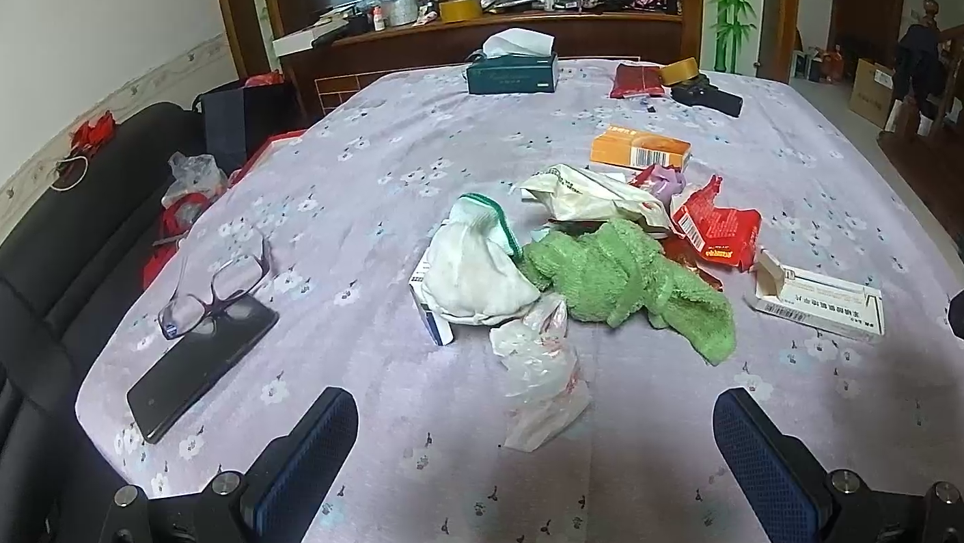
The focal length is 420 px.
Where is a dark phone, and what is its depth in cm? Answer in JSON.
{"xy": [198, 362], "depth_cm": 26.0}
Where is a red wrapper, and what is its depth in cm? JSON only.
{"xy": [717, 225], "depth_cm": 33.8}
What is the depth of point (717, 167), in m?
0.44
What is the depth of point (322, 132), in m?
0.61
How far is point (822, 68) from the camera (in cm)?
318.9
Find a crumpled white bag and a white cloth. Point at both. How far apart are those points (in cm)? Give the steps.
Crumpled white bag: at (594, 197), depth ≈ 29.4 cm
White cloth: at (475, 269), depth ≈ 23.5 cm
Gap across the image ≈ 9.1 cm
Depth gap = 29.4 − 23.5 = 5.9 cm
Distance = √(gap across the image² + depth gap²) = √(9.1² + 5.9²) = 10.8 cm
